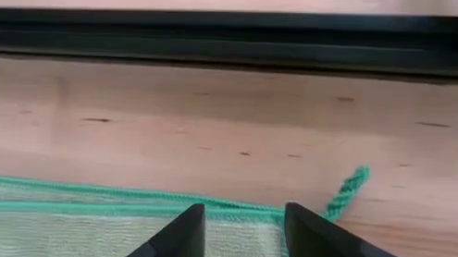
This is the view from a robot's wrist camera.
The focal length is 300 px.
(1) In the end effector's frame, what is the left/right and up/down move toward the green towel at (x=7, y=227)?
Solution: left: 13.6 cm / down: 4.1 cm
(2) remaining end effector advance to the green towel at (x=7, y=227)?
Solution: approx. 5.7 cm
